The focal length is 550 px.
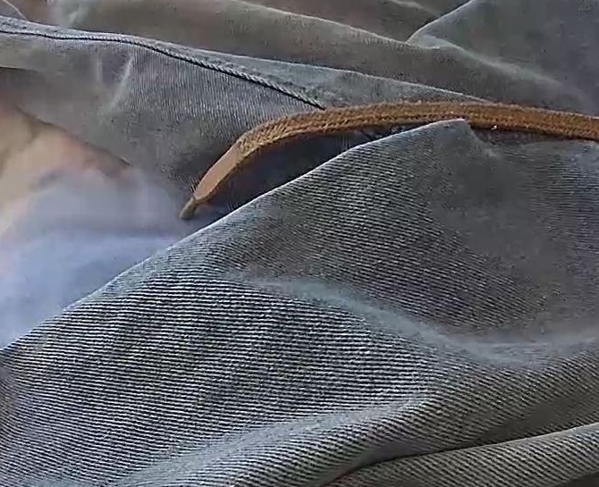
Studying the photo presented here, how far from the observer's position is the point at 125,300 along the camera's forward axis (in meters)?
0.14

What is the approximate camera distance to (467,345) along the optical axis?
0.14 m

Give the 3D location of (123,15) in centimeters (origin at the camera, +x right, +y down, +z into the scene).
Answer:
(-9.0, -13.0, 27.5)

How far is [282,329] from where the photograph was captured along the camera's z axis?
0.435 feet

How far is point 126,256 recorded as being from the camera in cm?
19.8

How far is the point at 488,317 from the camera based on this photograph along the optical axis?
15.2 centimetres

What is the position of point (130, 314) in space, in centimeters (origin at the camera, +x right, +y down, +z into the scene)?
(-4.2, 1.7, 13.3)

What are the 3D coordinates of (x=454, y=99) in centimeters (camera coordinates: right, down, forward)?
(6.1, -5.7, 20.2)

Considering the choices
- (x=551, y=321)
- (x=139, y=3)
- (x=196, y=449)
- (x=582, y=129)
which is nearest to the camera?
(x=196, y=449)

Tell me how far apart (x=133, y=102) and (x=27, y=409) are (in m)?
0.14

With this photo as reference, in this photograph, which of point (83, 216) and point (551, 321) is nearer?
point (551, 321)

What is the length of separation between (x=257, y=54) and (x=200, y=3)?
0.160 feet

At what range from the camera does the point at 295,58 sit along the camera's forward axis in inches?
9.08

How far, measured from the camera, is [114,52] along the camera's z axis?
0.737 feet

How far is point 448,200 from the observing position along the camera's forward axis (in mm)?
170

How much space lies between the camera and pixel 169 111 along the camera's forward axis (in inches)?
8.31

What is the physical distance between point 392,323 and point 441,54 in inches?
5.67

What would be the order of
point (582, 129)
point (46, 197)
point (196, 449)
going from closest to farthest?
point (196, 449) → point (582, 129) → point (46, 197)

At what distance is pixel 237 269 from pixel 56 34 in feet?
0.59

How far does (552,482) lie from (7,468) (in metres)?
0.13

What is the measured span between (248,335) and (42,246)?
0.12m

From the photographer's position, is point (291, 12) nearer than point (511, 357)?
No
